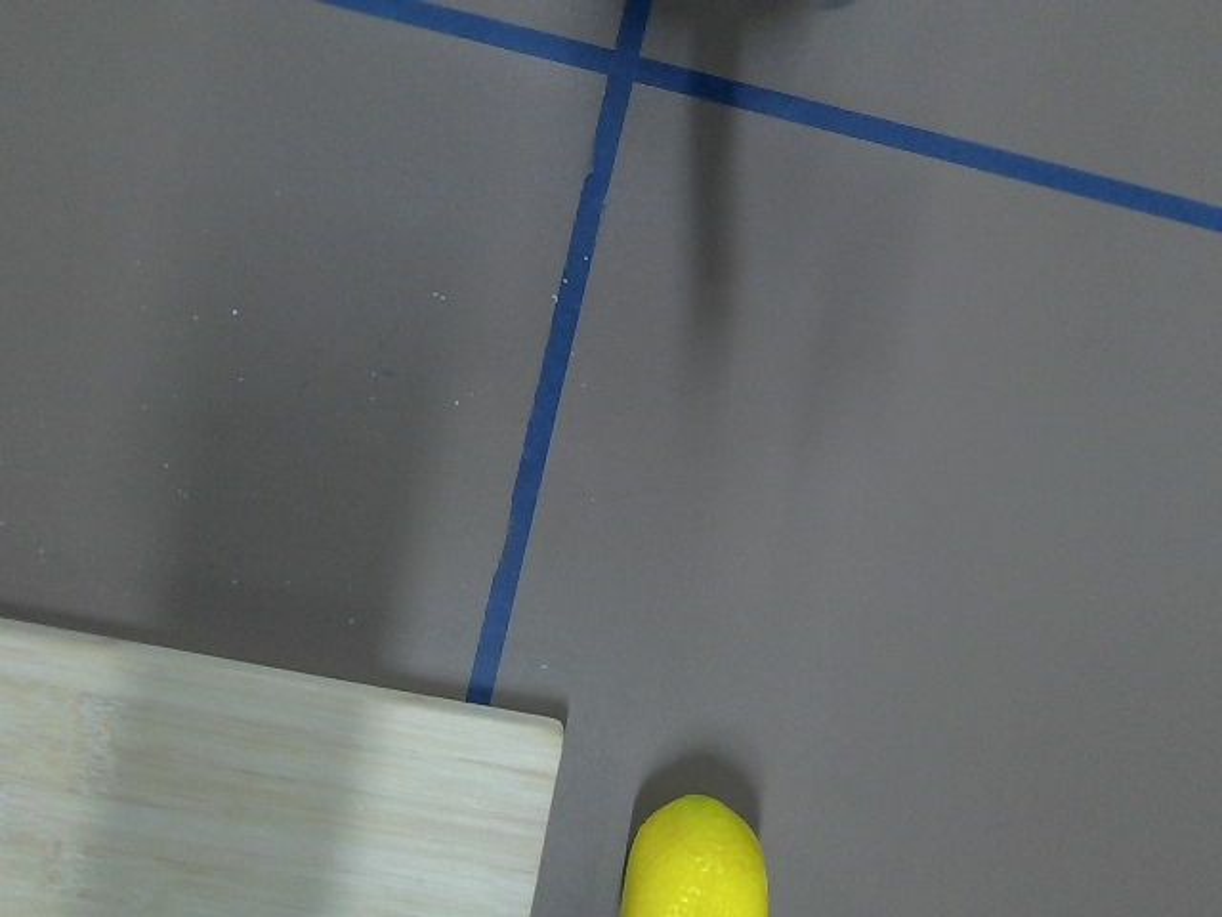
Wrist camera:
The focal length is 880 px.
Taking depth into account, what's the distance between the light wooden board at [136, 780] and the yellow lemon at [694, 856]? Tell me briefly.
21.1 centimeters or so.
